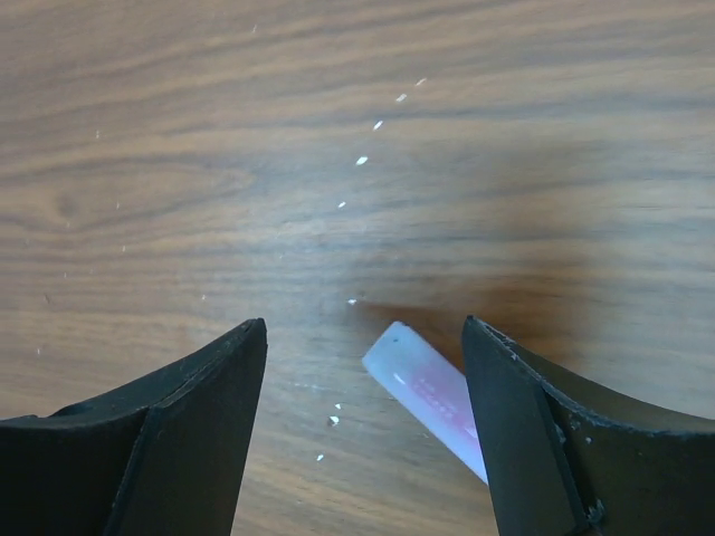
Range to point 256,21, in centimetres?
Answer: 17.6 cm
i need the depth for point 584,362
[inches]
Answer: 5.8 in
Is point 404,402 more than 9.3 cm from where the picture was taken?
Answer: Yes
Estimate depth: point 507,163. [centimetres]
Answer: 15.0 cm
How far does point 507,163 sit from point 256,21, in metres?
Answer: 0.116 m
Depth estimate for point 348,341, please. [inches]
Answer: 7.0 in
